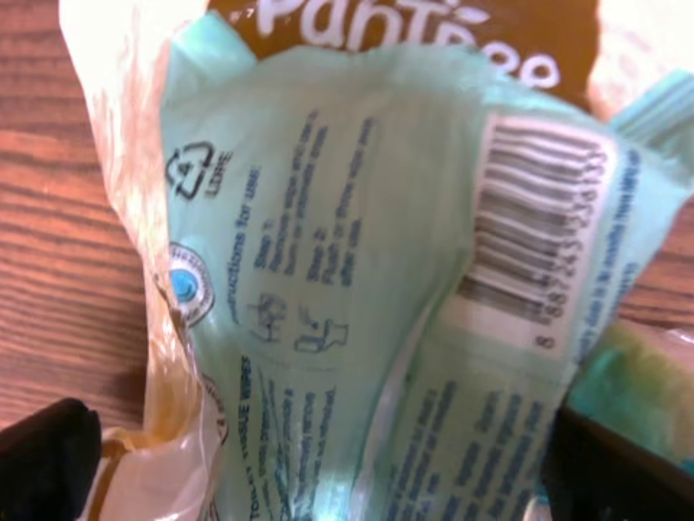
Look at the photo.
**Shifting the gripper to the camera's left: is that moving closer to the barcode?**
no

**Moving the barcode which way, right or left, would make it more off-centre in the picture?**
right

